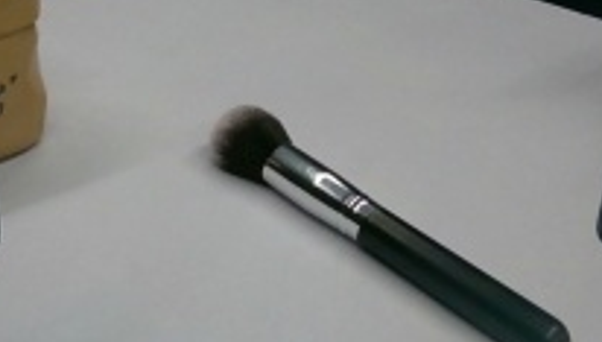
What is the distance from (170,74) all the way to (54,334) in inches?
7.92

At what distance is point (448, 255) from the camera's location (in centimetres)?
23.5

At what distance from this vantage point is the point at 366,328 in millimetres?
218

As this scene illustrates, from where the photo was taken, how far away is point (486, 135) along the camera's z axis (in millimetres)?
361

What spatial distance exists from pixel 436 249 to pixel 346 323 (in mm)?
45

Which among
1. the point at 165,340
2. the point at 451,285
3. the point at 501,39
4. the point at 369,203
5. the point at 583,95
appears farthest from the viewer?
the point at 501,39

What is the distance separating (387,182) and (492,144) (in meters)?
0.085

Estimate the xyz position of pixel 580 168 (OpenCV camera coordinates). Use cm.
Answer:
(14.7, -0.2, 34.6)

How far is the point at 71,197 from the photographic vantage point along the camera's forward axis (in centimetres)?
24.9

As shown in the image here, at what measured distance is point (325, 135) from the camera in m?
0.330

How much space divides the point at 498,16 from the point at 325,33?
0.193 meters

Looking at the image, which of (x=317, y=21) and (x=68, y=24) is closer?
(x=68, y=24)

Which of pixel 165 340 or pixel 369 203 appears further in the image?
pixel 369 203

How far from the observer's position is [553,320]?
0.217 meters

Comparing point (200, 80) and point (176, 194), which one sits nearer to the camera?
point (176, 194)

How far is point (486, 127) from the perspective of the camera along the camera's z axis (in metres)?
0.371

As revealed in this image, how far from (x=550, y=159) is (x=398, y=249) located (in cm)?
15.1

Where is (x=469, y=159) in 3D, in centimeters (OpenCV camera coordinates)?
(8.6, -0.6, 33.3)

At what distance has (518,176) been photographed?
328mm

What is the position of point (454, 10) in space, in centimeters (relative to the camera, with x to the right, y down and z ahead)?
(13.5, -14.3, 56.8)

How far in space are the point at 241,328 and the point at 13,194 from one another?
11.0cm

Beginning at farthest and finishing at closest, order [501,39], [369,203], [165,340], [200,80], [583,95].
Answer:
[501,39], [583,95], [200,80], [369,203], [165,340]

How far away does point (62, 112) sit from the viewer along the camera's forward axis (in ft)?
0.998
